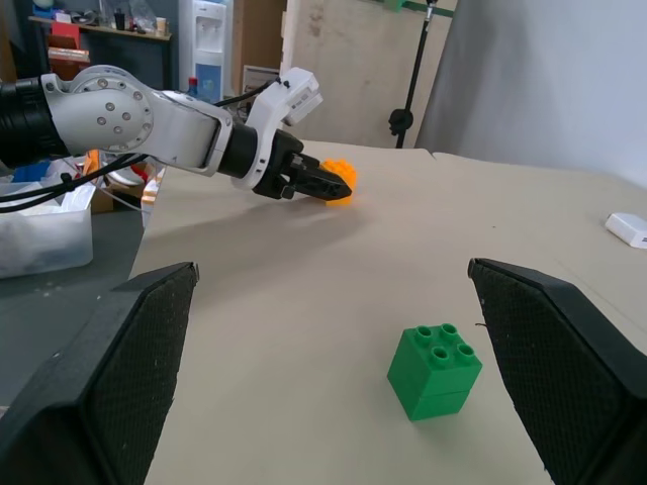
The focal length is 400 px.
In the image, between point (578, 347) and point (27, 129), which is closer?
point (578, 347)

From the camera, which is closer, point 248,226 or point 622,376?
point 622,376

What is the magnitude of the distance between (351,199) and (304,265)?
155 mm

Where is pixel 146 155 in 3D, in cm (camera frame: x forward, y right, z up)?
(31.7, -13.7, 6.8)

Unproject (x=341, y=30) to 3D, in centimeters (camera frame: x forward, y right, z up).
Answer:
(104.5, 6.1, 55.1)

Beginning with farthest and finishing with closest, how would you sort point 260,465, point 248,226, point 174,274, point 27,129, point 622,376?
1. point 248,226
2. point 27,129
3. point 260,465
4. point 174,274
5. point 622,376

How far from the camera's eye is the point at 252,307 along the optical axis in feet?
0.892

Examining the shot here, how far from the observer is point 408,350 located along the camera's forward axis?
0.705 feet

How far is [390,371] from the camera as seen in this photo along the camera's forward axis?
0.765 feet

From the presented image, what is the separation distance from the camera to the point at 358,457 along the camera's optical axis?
191 mm

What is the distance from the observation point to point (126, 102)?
0.932 ft

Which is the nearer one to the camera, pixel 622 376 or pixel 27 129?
pixel 622 376

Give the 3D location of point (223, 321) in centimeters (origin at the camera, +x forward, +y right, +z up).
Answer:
(25.5, -6.0, -5.2)

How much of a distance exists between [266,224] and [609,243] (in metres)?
0.408

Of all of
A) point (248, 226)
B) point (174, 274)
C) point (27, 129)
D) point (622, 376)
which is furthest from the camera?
point (248, 226)

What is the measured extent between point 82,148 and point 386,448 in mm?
281

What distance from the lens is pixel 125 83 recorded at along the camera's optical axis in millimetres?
283

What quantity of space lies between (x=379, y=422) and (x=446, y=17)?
1186 mm

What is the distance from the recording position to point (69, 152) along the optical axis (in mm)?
286

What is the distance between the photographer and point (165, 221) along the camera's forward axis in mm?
347

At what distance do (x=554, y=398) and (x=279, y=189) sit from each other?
1.099ft

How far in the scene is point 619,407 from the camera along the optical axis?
57 mm

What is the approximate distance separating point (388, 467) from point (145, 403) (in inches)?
6.16
